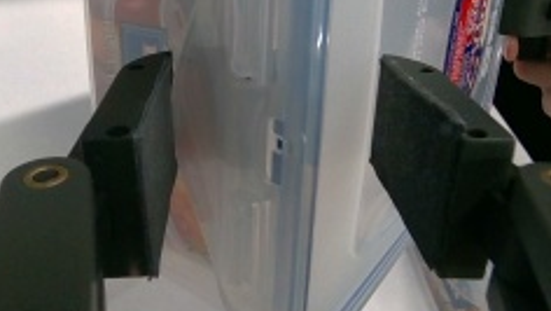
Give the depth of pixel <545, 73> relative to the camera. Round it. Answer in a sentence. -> In this image, the depth of pixel <545, 73> is roughly 11 inches.
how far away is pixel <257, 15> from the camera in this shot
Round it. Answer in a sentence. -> The image puts pixel <257, 15> at a depth of 4 inches.
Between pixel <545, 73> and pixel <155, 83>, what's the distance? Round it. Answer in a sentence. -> In the real scene, pixel <545, 73> and pixel <155, 83> are separated by 10 inches, point to point.
